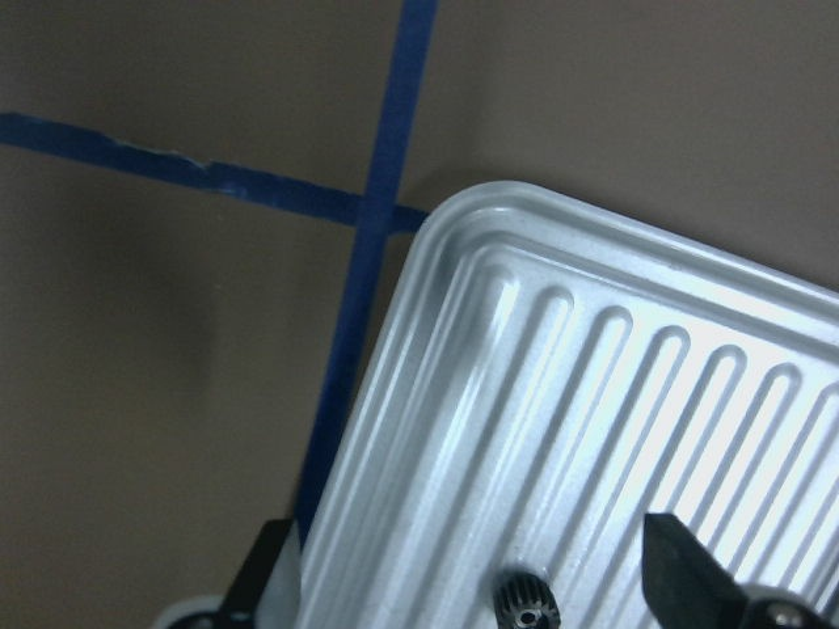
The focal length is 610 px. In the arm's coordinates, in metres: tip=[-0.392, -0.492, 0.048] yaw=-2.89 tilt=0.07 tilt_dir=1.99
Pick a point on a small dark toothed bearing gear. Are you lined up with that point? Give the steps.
Small dark toothed bearing gear: at (525, 607)
Spot straight below the gripper: (457, 468)
Offset right in the image: about 0.021 m
Offset up in the image: about -0.047 m
Image right, in the arm's axes = (cos(yaw), sin(yaw)) = (cos(-2.89), sin(-2.89)) = (-0.969, -0.249)
Image up, in the arm's axes = (-sin(yaw), cos(yaw)) = (0.249, -0.969)
Move = offset right * image right + offset up * image up = 0.021 * (-0.969, -0.249) + (-0.047) * (0.249, -0.969) = (-0.032, 0.040) m
New position = tip + move = (-0.392, -0.492) + (-0.032, 0.040) = (-0.424, -0.452) m
Distance to move = sqrt((-0.032)^2 + 0.040^2) = 0.051 m
Lined up (within 0.02 m)? 0.051 >= 0.02, so no
